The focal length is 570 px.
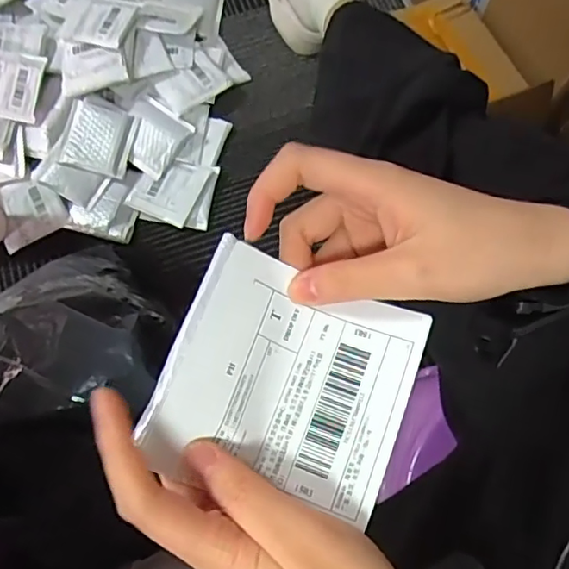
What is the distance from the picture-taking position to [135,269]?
2.783ft

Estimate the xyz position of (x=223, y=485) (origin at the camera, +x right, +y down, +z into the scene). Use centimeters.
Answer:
(-2.3, 7.8, 22.0)

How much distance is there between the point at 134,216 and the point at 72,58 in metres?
0.28

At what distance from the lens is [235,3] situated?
3.434 feet

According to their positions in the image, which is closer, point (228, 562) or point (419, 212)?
point (228, 562)

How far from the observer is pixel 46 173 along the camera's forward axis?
2.986ft

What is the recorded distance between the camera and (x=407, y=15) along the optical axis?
0.86 meters

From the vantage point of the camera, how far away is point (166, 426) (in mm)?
228

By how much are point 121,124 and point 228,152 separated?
6.95 inches

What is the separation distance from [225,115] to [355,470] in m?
0.81

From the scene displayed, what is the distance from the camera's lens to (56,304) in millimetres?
614

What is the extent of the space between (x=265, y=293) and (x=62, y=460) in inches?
15.97

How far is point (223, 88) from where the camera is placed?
3.119ft

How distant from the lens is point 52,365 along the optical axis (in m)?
0.57

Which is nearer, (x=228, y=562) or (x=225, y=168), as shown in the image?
(x=228, y=562)

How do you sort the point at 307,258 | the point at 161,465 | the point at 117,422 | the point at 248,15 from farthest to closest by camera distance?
1. the point at 248,15
2. the point at 307,258
3. the point at 161,465
4. the point at 117,422

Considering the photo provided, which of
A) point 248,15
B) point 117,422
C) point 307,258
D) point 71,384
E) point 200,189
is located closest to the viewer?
point 117,422

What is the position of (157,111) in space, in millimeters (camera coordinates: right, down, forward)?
(-208, -282, 929)

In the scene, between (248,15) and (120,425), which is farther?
(248,15)

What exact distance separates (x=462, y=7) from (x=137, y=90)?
526 millimetres

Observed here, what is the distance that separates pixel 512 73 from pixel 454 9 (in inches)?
5.00

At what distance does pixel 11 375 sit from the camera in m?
0.57

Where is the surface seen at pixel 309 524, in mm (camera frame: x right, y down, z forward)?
(9, 89, 211)
